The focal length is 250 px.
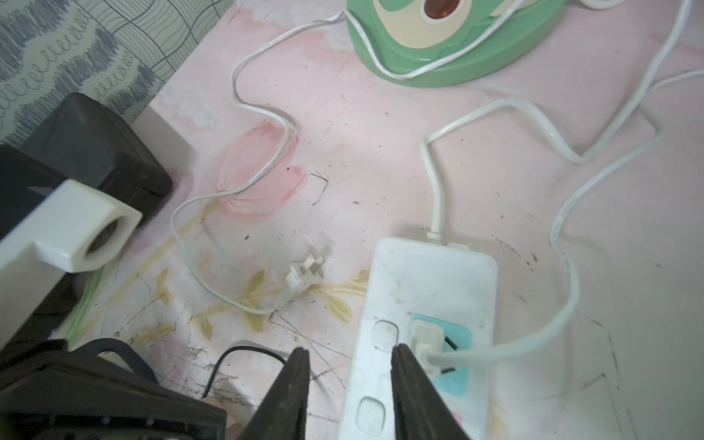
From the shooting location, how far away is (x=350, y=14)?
0.271m

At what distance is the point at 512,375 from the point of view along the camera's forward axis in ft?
0.540

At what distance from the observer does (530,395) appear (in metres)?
0.160

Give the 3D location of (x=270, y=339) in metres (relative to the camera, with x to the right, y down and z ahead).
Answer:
(-0.069, 0.094, 0.212)

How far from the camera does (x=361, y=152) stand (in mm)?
247

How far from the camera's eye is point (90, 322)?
0.265 meters

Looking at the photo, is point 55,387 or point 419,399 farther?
point 55,387

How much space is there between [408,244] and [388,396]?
0.289 feet

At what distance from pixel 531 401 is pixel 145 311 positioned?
33.5 cm

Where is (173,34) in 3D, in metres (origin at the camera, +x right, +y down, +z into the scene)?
(-0.276, -0.267, 0.378)

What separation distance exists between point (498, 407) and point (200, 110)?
42.6 centimetres

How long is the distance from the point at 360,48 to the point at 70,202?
26.3 cm

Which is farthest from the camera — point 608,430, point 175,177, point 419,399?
point 175,177

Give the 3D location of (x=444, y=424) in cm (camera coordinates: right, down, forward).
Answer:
(2.2, 4.6, 6.1)

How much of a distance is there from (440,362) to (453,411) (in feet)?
0.095

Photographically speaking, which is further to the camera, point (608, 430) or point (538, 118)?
point (538, 118)

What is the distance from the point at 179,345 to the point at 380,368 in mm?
194

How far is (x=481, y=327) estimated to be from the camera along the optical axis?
0.496 feet

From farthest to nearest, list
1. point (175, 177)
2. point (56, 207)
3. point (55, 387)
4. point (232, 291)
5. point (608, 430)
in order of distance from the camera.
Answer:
point (175, 177) → point (232, 291) → point (608, 430) → point (56, 207) → point (55, 387)

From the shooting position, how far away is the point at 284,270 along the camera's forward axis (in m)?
0.228

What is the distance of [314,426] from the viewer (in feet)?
0.604

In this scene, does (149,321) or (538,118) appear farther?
(149,321)

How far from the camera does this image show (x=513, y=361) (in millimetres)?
167
